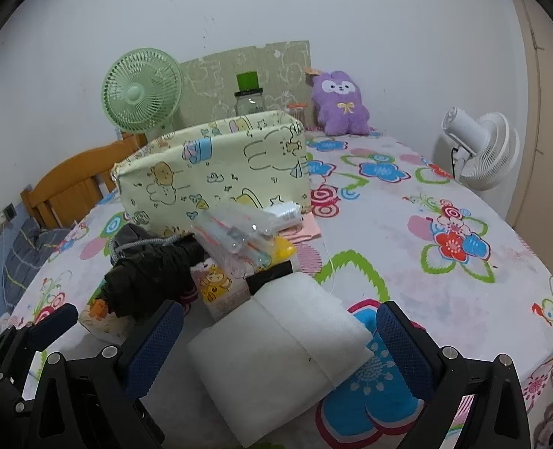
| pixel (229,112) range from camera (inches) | 24.9 |
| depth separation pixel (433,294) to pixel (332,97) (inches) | 14.8 |
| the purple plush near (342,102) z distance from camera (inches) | 19.7 |
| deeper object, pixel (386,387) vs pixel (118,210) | pixel (118,210) |
